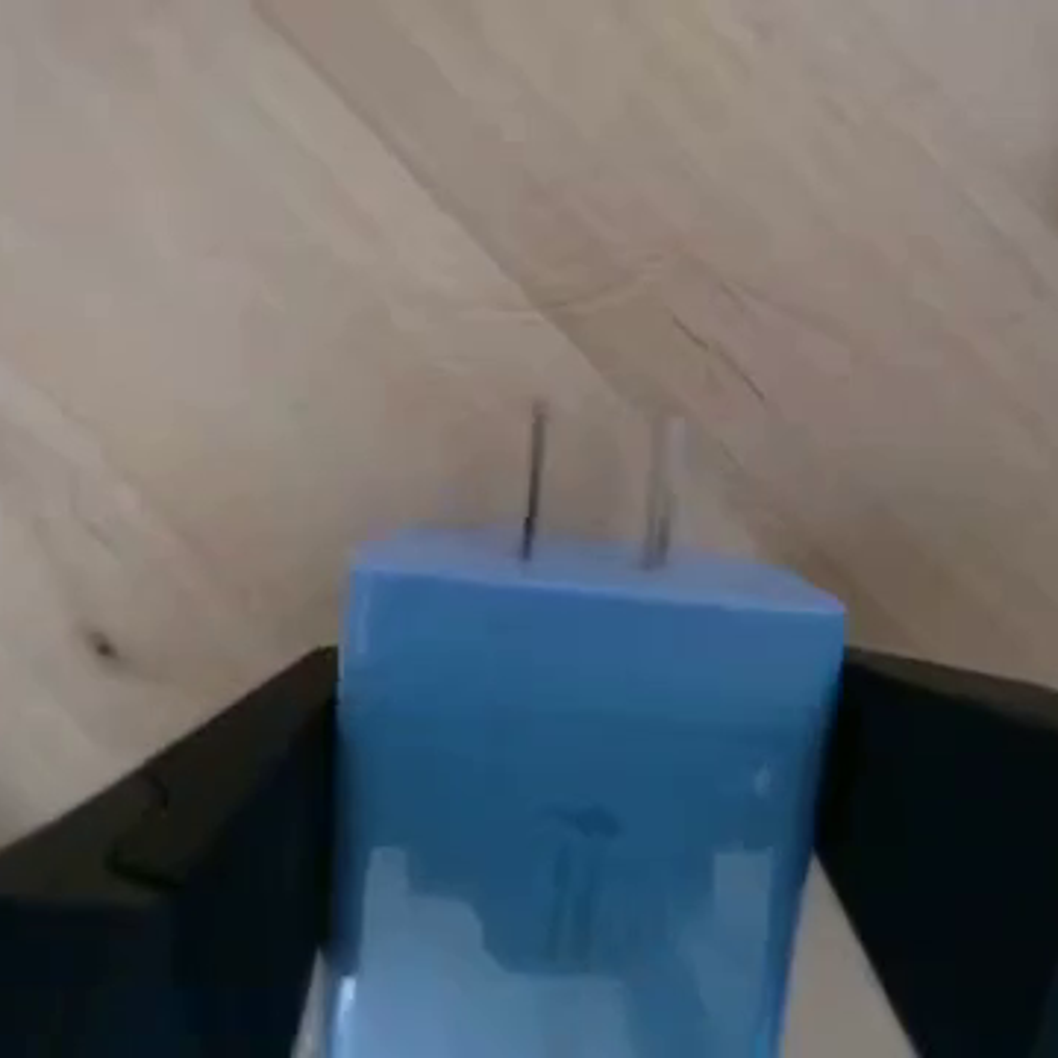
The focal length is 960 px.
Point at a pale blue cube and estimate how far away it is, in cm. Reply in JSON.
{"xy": [586, 739], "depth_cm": 8.2}
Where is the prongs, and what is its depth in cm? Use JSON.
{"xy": [536, 486], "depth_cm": 10.8}
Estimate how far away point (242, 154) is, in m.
0.105
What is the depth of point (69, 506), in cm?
11.1
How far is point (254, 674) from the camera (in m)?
0.113
